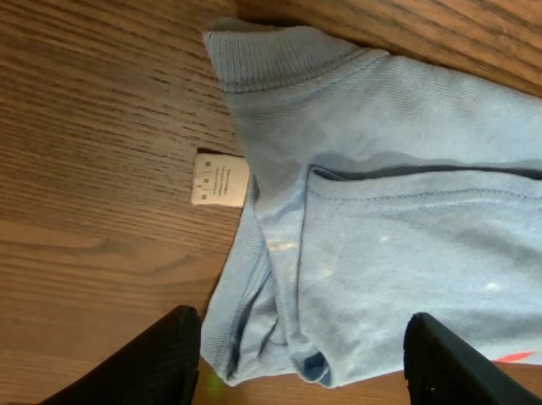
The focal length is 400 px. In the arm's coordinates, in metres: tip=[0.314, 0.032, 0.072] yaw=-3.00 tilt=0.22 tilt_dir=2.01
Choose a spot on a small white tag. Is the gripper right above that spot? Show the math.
Small white tag: pixel (222, 172)
Where the gripper would land: (291, 151)
Error right in the image: about -0.029 m
Error up in the image: about -0.013 m
Image right, in the arm's axes = (cos(yaw), sin(yaw)) = (cos(-3.00), sin(-3.00)) = (-0.990, -0.141)
Image up, in the arm's axes = (-sin(yaw), cos(yaw)) = (0.141, -0.990)
Move = error right * image right + error up * image up = -0.029 * (-0.990, -0.141) + (-0.013) * (0.141, -0.990) = (0.027, 0.017) m
Goal = tip + move = (0.314, 0.032) + (0.027, 0.017) = (0.341, 0.049) m
Distance to move = sqrt(0.027^2 + 0.017^2) = 0.032 m
Lined up (within 0.02 m)? 0.032 >= 0.02, so no
